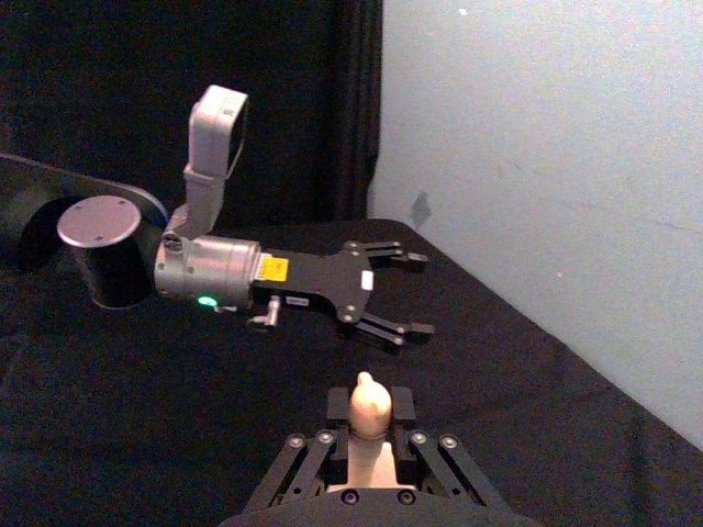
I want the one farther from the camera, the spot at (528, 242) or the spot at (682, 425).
the spot at (528, 242)
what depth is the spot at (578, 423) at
40.5 centimeters
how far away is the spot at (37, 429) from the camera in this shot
35.5 centimeters
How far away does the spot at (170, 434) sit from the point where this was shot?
36.5 centimeters
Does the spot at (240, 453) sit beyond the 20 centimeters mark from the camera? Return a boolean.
true
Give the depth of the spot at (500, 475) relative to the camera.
35.2 centimeters
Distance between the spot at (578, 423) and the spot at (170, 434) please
37.0 centimeters
